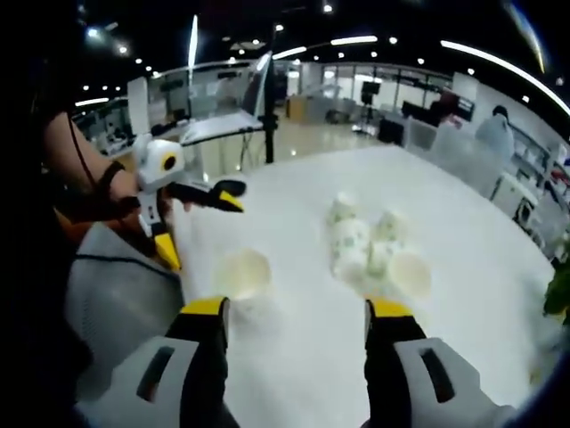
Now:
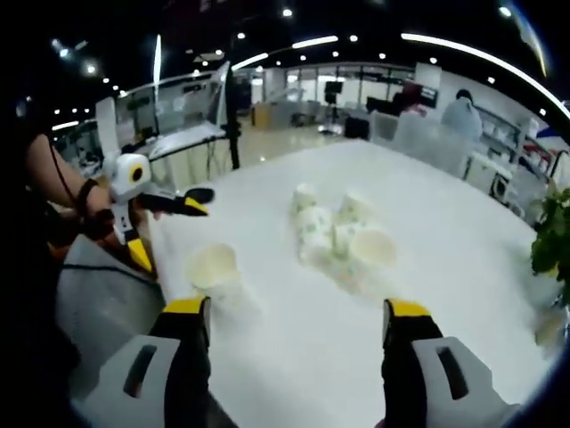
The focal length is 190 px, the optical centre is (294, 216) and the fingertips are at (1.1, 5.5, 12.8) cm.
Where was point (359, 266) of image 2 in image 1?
[394, 289]
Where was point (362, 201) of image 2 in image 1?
[402, 219]
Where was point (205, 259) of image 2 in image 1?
[237, 264]
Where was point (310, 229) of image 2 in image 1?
[347, 243]
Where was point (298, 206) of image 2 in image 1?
[337, 216]
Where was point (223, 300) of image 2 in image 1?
[250, 310]
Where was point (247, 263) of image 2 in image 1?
[280, 273]
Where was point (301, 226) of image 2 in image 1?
[338, 238]
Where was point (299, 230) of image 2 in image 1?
[336, 242]
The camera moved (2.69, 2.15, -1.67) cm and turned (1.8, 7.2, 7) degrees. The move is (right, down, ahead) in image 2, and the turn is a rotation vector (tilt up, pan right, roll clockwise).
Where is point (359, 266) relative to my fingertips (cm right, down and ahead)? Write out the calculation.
Same point in image 1: (394, 289)
Lens distortion: too large to triangulate
Depth ~ 23.0 cm
Right of the camera ~ 8.5 cm
Down from the camera ~ 6.4 cm
From the fingertips = (right, down, depth) - fingertips = (8.5, 6.4, 23.0) - (1.1, 5.5, 12.8) = (7.4, 0.9, 10.2) cm
If I closed now, would that point be between the fingertips? no
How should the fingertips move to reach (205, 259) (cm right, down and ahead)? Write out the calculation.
Same point in image 1: (237, 264)
Lens distortion: too large to triangulate
Depth ~ 22.0 cm
Right of the camera ~ -11.4 cm
Down from the camera ~ 5.5 cm
From the fingertips = (right, down, depth) - fingertips = (-11.4, 5.5, 22.0) - (1.1, 5.5, 12.8) = (-12.5, 0.0, 9.2) cm
If I closed now, would that point be between the fingertips? no
